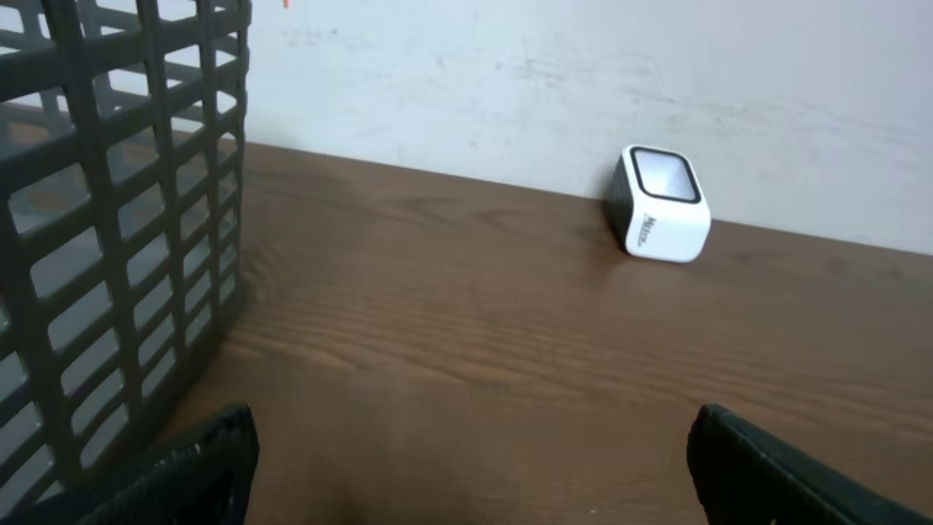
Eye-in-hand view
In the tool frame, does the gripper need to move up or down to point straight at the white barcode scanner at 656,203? down
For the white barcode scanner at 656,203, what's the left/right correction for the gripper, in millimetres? 189 to the right
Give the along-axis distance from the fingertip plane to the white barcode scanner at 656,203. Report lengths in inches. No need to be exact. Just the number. 15
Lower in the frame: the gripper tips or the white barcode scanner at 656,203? the gripper tips
